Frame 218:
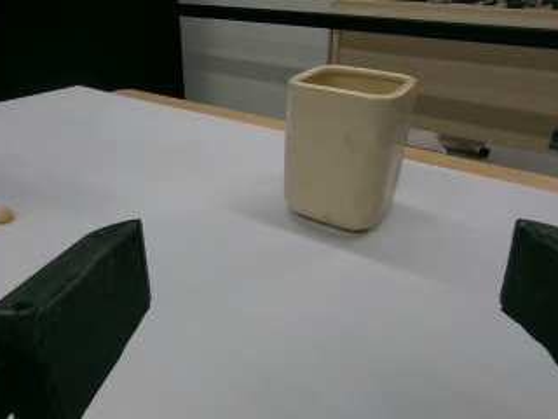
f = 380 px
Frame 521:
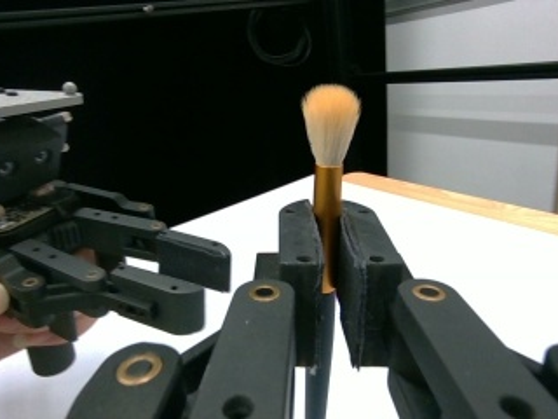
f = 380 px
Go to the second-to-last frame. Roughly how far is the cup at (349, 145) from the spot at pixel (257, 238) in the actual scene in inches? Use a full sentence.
The 3D distance between the cup at (349, 145) and the spot at pixel (257, 238) comes to 3.8 in.
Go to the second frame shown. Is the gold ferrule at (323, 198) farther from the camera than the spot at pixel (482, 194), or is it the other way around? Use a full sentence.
When the gold ferrule at (323, 198) and the spot at pixel (482, 194) are compared by camera distance, the farther is the spot at pixel (482, 194).
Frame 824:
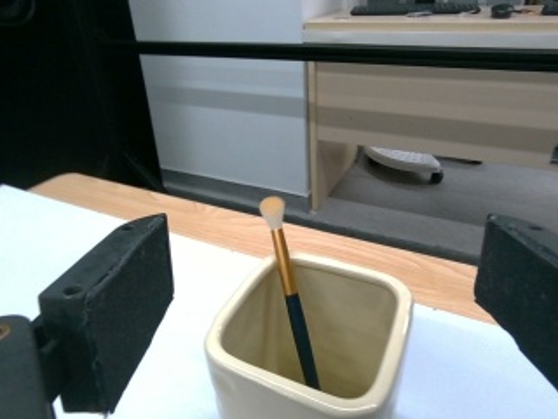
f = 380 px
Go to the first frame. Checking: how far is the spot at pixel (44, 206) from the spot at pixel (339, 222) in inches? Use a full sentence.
The spot at pixel (44, 206) and the spot at pixel (339, 222) are 9.6 in apart.
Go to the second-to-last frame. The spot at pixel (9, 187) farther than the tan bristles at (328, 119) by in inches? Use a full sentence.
The depth of the spot at pixel (9, 187) minus the depth of the tan bristles at (328, 119) comes out to 3.6 in.
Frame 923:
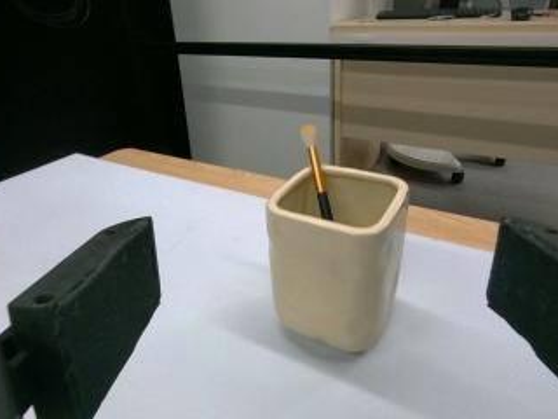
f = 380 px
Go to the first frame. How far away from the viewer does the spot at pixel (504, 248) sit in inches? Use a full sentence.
The spot at pixel (504, 248) has a depth from the camera of 11.0 in.
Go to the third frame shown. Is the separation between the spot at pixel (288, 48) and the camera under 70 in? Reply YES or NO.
YES
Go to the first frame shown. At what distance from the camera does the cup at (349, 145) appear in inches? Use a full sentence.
The cup at (349, 145) appears at a camera distance of 10.0 in.
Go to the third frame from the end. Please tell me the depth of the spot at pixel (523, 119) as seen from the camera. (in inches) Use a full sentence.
The range from the camera to the spot at pixel (523, 119) is 51.4 in.
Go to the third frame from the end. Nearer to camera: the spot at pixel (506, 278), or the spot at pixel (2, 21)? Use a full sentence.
Checking the spot at pixel (506, 278) against the spot at pixel (2, 21), the one with less depth is the spot at pixel (506, 278).
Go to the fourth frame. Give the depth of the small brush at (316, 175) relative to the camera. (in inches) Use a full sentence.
The small brush at (316, 175) lies at roughly 11.0 in from the camera.
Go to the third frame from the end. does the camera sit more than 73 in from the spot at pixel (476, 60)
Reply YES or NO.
NO
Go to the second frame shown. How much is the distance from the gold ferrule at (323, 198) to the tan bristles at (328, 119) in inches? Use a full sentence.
A straight line from the gold ferrule at (323, 198) to the tan bristles at (328, 119) would be 0.8 in long.
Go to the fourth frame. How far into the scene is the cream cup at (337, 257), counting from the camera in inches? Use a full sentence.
The estimated depth of the cream cup at (337, 257) from the camera is 8.8 in.
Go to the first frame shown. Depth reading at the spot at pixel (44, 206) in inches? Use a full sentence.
From where the picture was taken, the spot at pixel (44, 206) is about 12.6 in away.
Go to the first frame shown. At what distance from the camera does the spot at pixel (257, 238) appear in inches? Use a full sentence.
The z-distance from the camera to the spot at pixel (257, 238) is 11.3 in.
